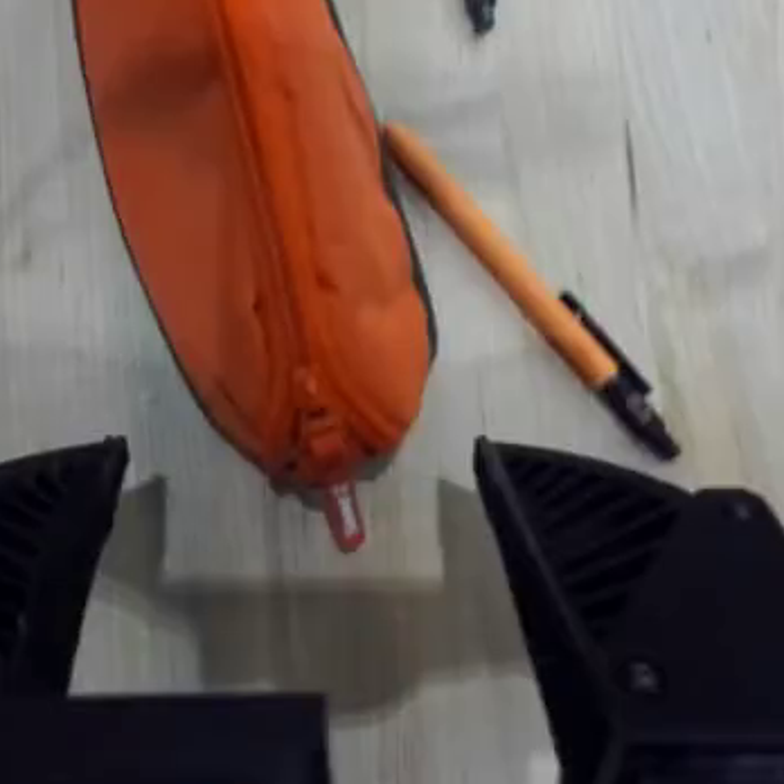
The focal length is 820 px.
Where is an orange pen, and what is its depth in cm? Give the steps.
Location: (521, 289)
Opposite edges: (390, 124), (677, 453)
Size in the image = √((677 − 390)² + (453 − 124)²) = 437 px
Real size ≈ 14.6 cm
Distance from the camera = focal length × real size ÷ size in the image = 820 × 14.6 ÷ 437 = 27.4 cm
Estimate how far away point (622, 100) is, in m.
0.29
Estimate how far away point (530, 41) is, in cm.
29.4
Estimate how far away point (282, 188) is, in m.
0.19
